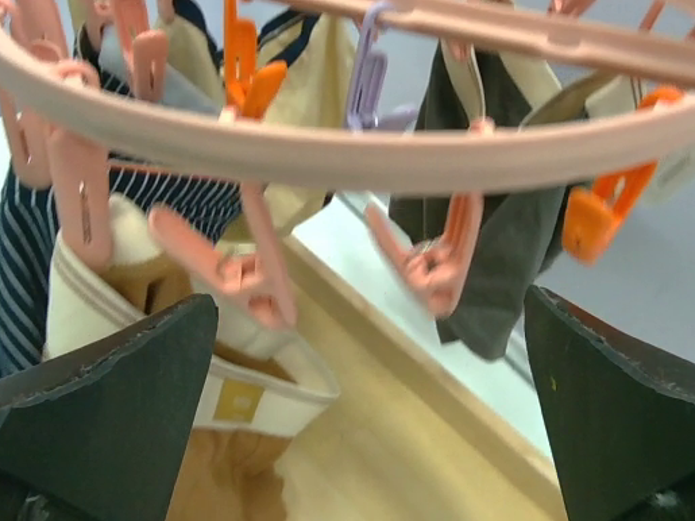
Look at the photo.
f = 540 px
1. Right or left: which way to slide the gripper toward the pink plastic clip at pixel (x=77, y=158)?
left
2. Would moving the gripper 3 cm in its pointing direction leave it still before the pink plastic clip at pixel (x=77, y=158)? Reply YES or NO.
YES
